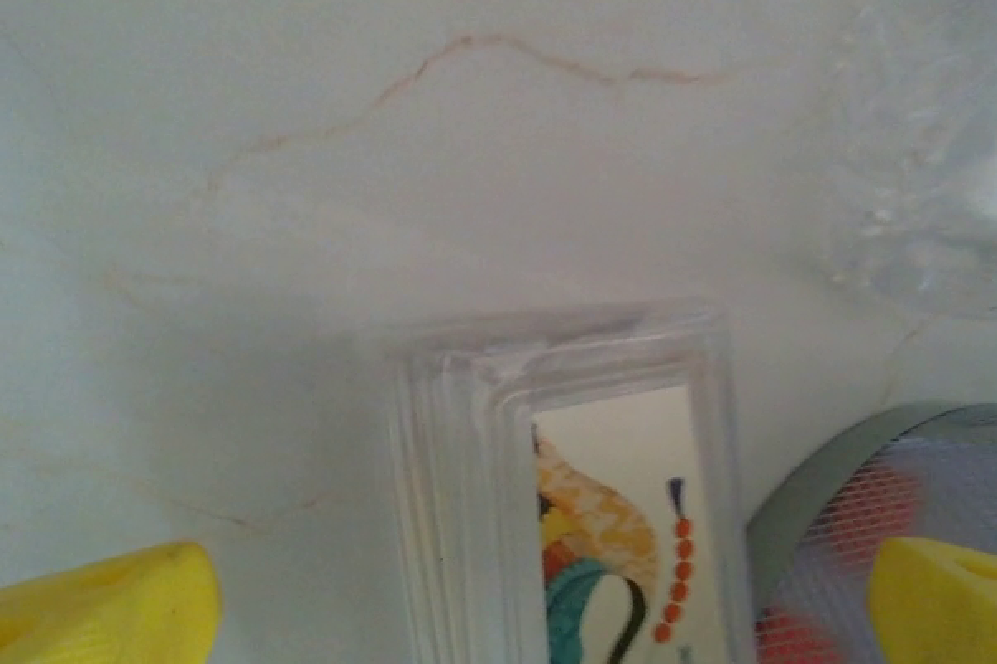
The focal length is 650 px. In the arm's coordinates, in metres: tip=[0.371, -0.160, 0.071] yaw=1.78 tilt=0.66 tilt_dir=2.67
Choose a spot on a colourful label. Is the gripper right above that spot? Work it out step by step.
Colourful label: at (569, 499)
Spot straight below the gripper: (540, 574)
Gap right in the image ~ 0.002 m
Gap up in the image ~ 0.012 m
Image right, in the arm's axes = (cos(yaw), sin(yaw)) = (cos(1.78), sin(1.78)) = (-0.208, 0.978)
Image up, in the arm's axes = (-sin(yaw), cos(yaw)) = (-0.978, -0.208)
Move = gap right * image right + gap up * image up = 0.002 * (-0.208, 0.978) + 0.012 * (-0.978, -0.208) = (-0.012, -0.001) m
Goal = tip + move = (0.371, -0.160) + (-0.012, -0.001) = (0.359, -0.161) m
Distance to move = sqrt((-0.012)**2 + (-0.001)**2) = 0.012 m
Lined up (within 0.02 m)? 0.012 < 0.02, so yes
